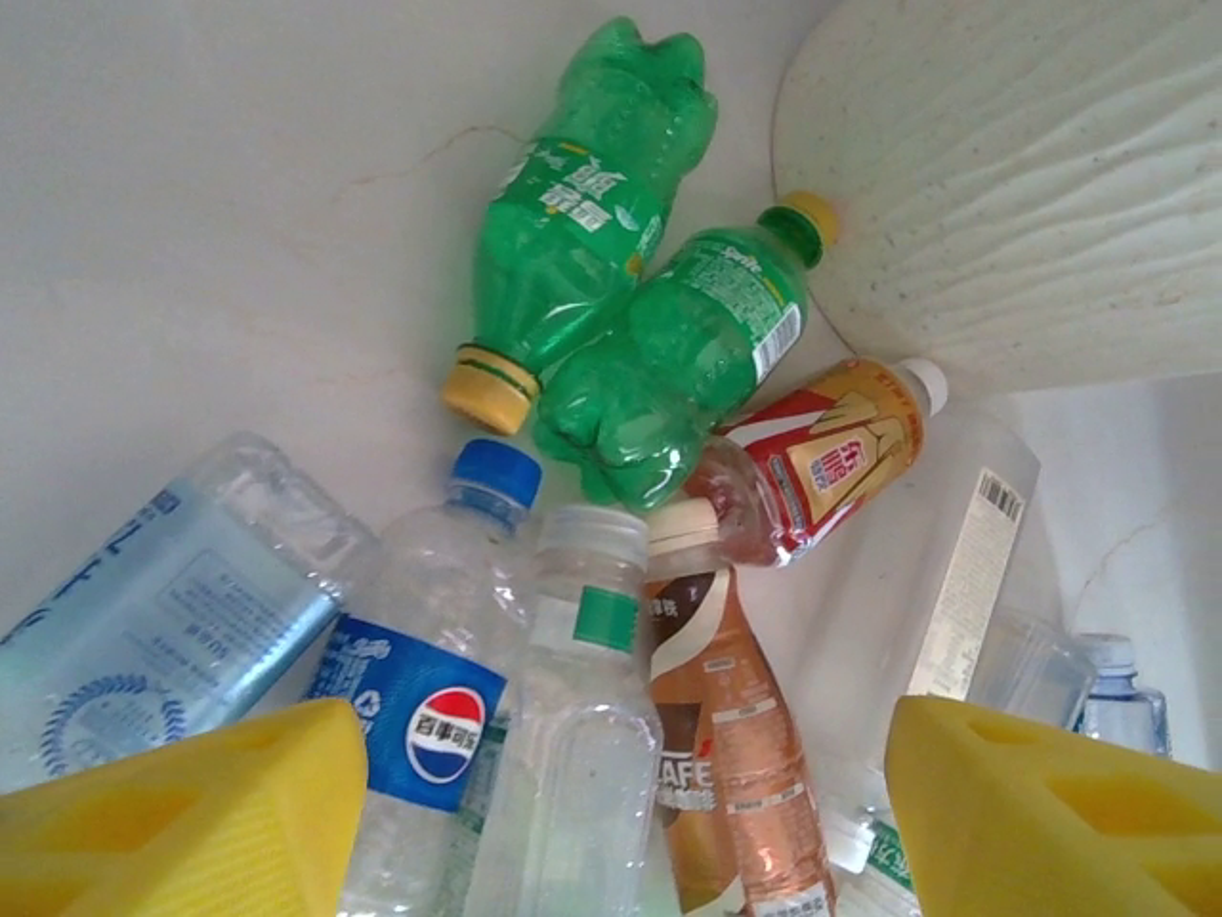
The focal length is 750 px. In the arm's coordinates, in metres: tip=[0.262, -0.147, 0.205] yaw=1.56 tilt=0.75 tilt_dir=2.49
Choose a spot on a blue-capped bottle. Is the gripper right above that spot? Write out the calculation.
Blue-capped bottle: at (422, 654)
Spot straight below the gripper: (386, 638)
Gap right in the picture ≈ 0.010 m
Gap up in the picture ≈ -0.005 m
Picture right, in the arm's axes = (cos(yaw), sin(yaw)) = (cos(1.56), sin(1.56)) = (0.011, 1.000)
Picture up, in the arm's axes = (-sin(yaw), cos(yaw)) = (-1.000, 0.011)
Move = gap right × picture right + gap up × picture up = 0.010 × (0.011, 1.000) + (-0.005) × (-1.000, 0.011) = (0.005, 0.010) m
New position = tip + move = (0.262, -0.147) + (0.005, 0.010) = (0.267, -0.137) m
Distance to move = √(0.005² + 0.010²) = 0.011 m
Lined up (within 0.02 m)? 0.011 < 0.02, so yes
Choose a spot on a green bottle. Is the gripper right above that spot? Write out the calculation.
Green bottle: at (575, 220)
Spot straight below the gripper: (386, 638)
Gap right in the picture ≈ 0.056 m
Gap up in the picture ≈ 0.134 m
Picture right, in the arm's axes = (cos(yaw), sin(yaw)) = (cos(1.56), sin(1.56)) = (0.011, 1.000)
Picture up, in the arm's axes = (-sin(yaw), cos(yaw)) = (-1.000, 0.011)
Move = gap right × picture right + gap up × picture up = 0.056 × (0.011, 1.000) + 0.134 × (-1.000, 0.011) = (-0.133, 0.057) m
New position = tip + move = (0.262, -0.147) + (-0.133, 0.057) = (0.129, -0.090) m
Distance to move = √((-0.133)² + 0.057²) = 0.145 m
Lined up (within 0.02 m)? 0.145 ≥ 0.02, so no
